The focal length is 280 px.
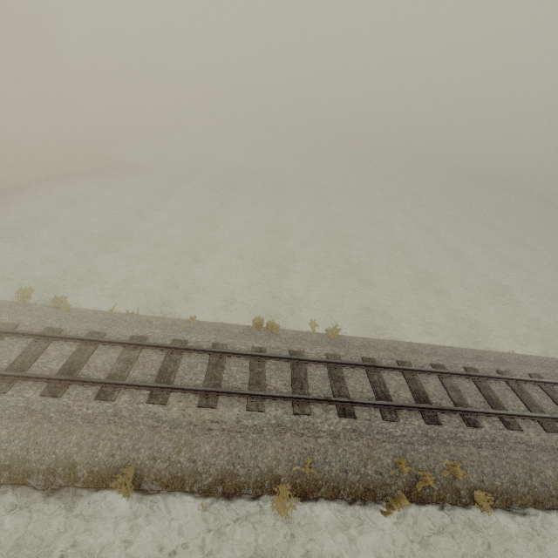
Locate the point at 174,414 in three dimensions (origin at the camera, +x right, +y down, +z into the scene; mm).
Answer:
(-2917, 3796, 7812)

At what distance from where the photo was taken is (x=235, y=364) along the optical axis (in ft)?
31.3

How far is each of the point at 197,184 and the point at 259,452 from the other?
26.8 metres

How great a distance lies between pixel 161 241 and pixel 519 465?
19.4 m

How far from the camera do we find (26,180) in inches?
868

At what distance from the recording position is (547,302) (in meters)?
19.6

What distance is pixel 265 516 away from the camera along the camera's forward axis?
7.10 metres

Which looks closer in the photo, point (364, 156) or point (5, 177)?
point (5, 177)

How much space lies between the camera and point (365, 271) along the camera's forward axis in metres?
19.5

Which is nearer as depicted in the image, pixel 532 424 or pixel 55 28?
pixel 532 424

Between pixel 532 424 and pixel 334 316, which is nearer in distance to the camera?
pixel 532 424

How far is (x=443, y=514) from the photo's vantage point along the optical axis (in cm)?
766

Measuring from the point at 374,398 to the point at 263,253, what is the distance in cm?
1237

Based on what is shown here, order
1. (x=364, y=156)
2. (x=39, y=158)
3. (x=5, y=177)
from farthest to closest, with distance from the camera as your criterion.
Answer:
(x=364, y=156)
(x=39, y=158)
(x=5, y=177)

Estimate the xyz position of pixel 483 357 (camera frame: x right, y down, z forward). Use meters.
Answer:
(8.86, 3.38, 12.09)

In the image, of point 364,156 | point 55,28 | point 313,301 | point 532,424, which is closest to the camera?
point 532,424

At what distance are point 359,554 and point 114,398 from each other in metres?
7.54
